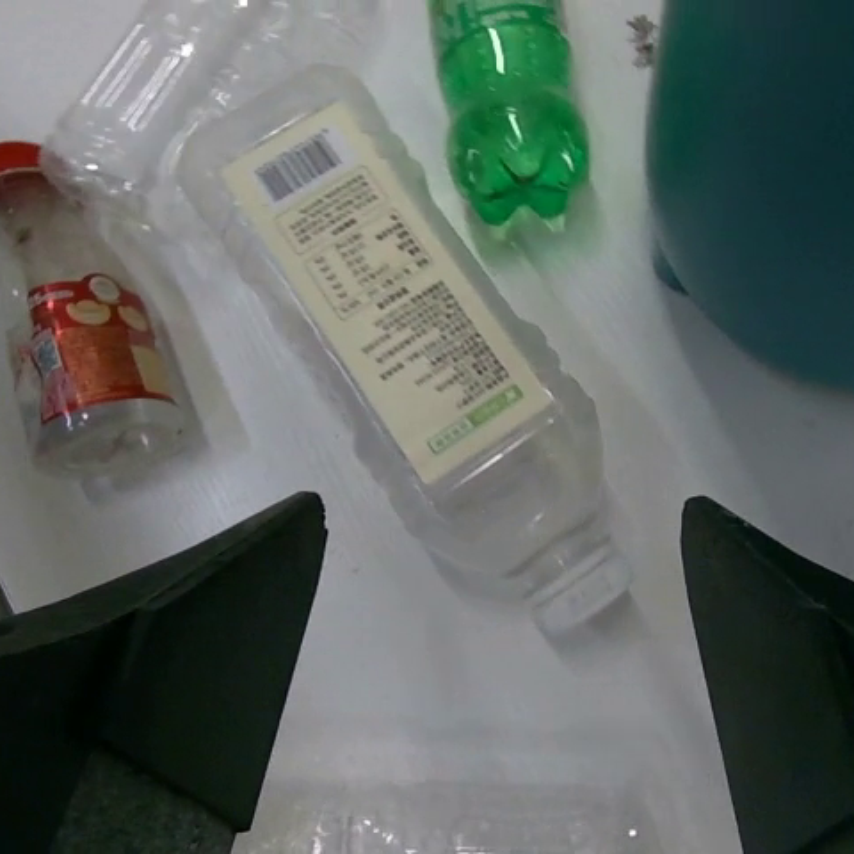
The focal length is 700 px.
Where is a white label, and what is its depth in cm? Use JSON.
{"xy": [436, 365], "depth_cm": 23.5}
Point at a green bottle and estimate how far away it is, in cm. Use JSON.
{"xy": [520, 141], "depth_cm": 28.4}
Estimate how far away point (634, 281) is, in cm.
32.4
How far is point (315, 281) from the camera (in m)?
0.24
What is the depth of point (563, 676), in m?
0.29
